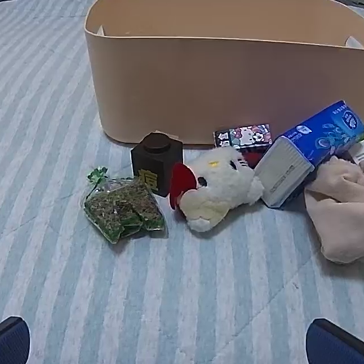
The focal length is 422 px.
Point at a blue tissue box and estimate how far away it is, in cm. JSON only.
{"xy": [310, 156], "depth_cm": 28.5}
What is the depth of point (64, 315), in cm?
27.0
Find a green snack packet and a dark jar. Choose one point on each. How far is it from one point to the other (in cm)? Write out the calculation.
Green snack packet: at (124, 209), depth ≈ 30.4 cm
Dark jar: at (158, 156), depth ≈ 33.3 cm
Gap in the image plane ≈ 4.9 cm
Depth gap = 33.3 − 30.4 = 2.9 cm
Distance = √(gap in the image plane² + depth gap²) = √(4.9² + 2.9²) = 5.7 cm
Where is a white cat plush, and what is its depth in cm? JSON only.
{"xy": [217, 187], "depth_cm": 30.2}
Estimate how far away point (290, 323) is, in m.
0.267
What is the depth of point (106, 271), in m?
0.295
